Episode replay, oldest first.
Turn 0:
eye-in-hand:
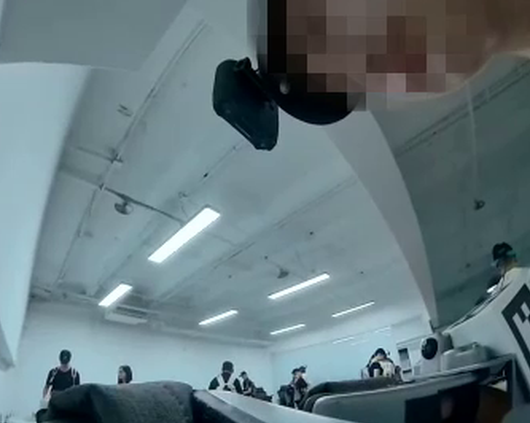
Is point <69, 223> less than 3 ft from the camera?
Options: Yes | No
No
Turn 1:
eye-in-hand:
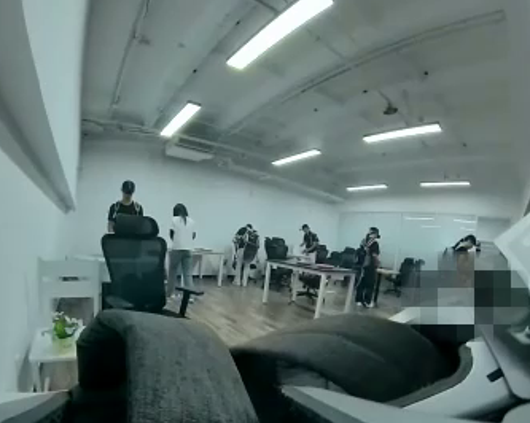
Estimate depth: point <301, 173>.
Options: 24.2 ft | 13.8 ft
24.2 ft
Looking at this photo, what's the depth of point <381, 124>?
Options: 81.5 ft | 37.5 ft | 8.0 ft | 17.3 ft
17.3 ft
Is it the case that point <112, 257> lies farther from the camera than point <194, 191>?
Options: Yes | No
No
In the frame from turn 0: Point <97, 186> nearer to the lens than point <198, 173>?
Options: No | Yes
Yes
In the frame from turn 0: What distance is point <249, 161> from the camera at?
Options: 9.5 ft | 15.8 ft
9.5 ft
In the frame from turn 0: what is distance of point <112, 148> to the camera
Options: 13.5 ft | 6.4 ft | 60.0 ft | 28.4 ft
6.4 ft
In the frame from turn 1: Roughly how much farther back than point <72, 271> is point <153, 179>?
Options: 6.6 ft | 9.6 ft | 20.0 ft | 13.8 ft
13.8 ft
